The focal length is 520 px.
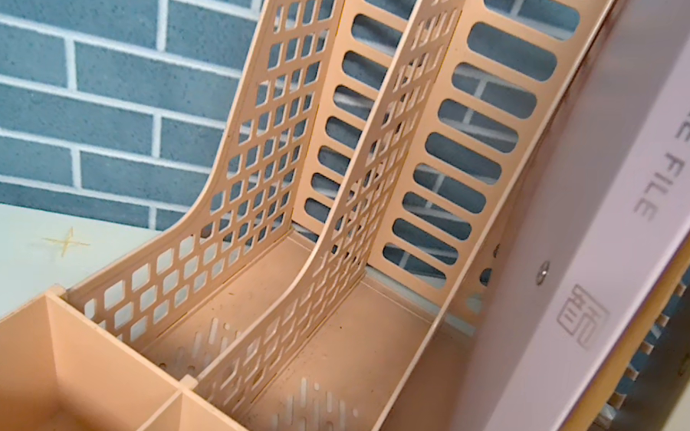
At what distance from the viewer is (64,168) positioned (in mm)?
433

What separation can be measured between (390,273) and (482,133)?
13.2 centimetres

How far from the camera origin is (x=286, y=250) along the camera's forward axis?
1.574 ft

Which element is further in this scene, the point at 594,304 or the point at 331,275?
the point at 331,275

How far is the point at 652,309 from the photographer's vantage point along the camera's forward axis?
132 mm

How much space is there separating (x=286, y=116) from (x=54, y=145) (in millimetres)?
199

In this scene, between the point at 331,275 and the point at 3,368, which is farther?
the point at 331,275

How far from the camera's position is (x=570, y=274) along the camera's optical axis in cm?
14.6

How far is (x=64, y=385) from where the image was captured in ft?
0.86

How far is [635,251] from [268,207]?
330 mm

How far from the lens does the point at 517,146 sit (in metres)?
0.39

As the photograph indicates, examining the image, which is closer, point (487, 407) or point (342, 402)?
point (487, 407)

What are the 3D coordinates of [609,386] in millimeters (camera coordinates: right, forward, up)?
(73, 143, -45)

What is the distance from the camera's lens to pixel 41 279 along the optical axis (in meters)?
0.36

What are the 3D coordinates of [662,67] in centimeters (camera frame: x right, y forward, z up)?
(7.4, 13.4, 3.1)

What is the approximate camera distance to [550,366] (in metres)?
0.15

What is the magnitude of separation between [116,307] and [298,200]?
21.6cm
